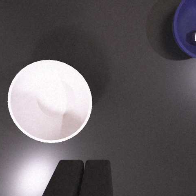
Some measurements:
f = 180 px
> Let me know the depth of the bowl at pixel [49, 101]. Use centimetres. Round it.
24cm.
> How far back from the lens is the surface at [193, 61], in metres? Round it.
0.24m.
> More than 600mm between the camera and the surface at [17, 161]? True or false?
False.
